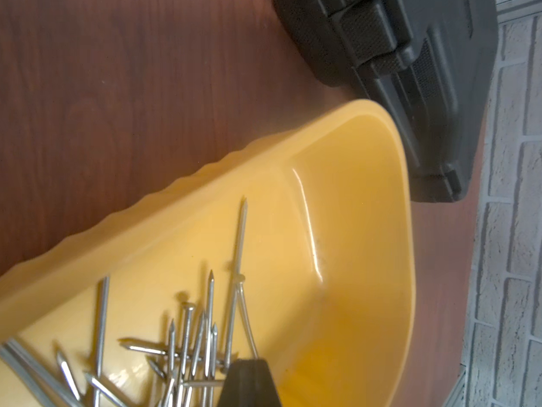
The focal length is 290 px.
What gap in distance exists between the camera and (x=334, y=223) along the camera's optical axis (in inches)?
7.81

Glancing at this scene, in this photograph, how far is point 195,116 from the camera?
5.45 inches

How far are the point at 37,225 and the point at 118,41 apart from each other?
0.240 feet

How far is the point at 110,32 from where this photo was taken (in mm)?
109

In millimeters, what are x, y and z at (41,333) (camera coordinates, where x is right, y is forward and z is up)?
(-84, 98, -44)

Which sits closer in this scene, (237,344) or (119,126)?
(119,126)

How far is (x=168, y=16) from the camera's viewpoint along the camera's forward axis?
12.6 centimetres

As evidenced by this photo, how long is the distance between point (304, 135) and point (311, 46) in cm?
10.2

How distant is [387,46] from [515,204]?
2.151ft

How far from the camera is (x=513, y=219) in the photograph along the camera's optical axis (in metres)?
0.64

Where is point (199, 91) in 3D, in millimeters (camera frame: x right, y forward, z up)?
(-35, 140, 51)

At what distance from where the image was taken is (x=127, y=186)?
0.385 ft

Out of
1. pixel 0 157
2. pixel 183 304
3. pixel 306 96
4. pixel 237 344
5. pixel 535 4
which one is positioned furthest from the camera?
pixel 535 4

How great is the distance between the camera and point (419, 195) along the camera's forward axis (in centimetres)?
27.8

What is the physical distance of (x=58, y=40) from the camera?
98mm

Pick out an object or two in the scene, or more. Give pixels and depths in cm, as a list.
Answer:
- thin pale nail (245, 311): 16.7 cm

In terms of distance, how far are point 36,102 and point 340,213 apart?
0.538 feet

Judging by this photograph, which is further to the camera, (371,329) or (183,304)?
(371,329)
